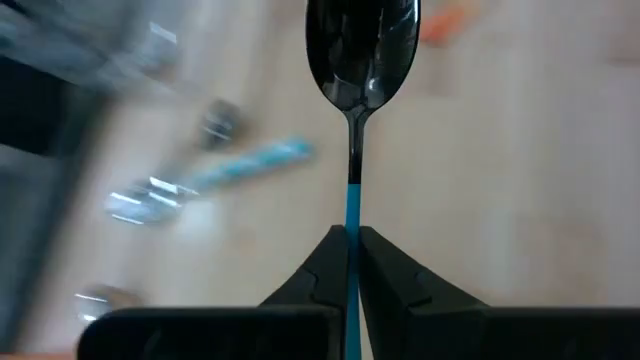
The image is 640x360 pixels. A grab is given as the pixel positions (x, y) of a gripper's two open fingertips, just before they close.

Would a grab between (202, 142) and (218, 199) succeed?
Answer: No

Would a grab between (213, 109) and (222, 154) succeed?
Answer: Yes

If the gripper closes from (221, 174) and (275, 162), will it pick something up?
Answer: No

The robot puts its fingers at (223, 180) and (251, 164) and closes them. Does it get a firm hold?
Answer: No

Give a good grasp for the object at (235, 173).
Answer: [[249, 150], [251, 186]]

